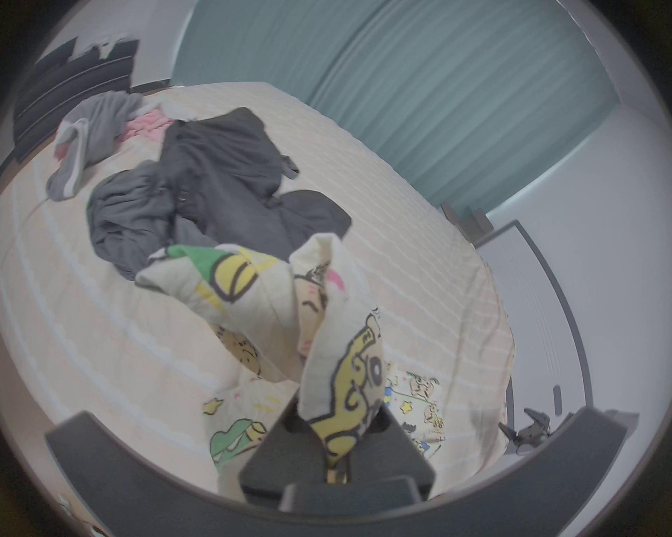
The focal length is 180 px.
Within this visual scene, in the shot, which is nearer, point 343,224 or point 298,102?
point 343,224

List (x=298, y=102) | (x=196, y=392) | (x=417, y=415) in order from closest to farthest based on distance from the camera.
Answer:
(x=196, y=392)
(x=417, y=415)
(x=298, y=102)

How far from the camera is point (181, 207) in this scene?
0.561 ft

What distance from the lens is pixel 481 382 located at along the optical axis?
1.504 ft

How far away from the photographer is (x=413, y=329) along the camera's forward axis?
393 mm

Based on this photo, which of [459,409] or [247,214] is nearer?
[247,214]

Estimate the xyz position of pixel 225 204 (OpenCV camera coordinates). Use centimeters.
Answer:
(-12.9, -7.5, 18.4)

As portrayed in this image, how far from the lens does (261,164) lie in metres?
0.278

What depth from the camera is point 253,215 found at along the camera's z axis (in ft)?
0.677

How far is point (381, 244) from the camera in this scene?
487mm

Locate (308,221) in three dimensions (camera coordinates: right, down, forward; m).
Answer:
(-0.049, -0.084, 0.312)

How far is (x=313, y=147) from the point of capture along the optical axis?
57.0cm

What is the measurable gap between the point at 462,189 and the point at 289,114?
1.483 m

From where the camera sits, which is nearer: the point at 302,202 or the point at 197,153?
the point at 197,153

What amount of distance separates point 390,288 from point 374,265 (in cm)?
6.5

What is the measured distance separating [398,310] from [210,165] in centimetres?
42.6

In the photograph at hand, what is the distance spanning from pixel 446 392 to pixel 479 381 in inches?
9.91

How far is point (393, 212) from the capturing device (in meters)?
0.654

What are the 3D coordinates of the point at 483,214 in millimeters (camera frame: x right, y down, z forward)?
(1329, -491, 1320)

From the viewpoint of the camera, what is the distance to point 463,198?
1377 mm

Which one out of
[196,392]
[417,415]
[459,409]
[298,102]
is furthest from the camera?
[298,102]

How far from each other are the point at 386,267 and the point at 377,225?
5.93 inches

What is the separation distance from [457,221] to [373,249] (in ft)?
4.635
